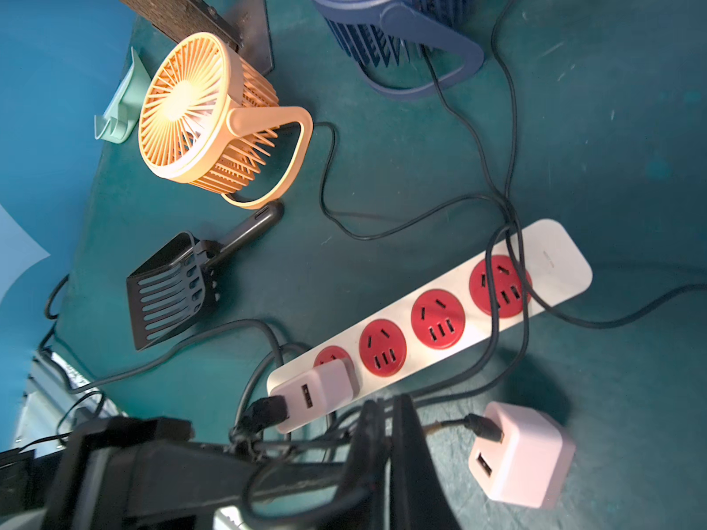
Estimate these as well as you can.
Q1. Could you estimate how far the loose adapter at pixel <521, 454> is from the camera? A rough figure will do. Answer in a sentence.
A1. The loose adapter at pixel <521, 454> appears at a camera distance of 15 cm.

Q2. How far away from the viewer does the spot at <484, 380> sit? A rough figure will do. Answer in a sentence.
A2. The spot at <484, 380> is at a depth of 21 cm.

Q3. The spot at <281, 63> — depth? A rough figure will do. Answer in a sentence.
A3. The spot at <281, 63> appears at a camera distance of 36 cm.

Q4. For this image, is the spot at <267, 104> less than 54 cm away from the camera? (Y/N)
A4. Y

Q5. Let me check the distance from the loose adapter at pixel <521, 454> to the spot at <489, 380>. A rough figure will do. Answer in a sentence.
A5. The estimated distance from the spot at <489, 380> to the loose adapter at pixel <521, 454> is 6 cm.

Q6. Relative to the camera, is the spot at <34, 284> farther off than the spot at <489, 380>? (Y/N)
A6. Y

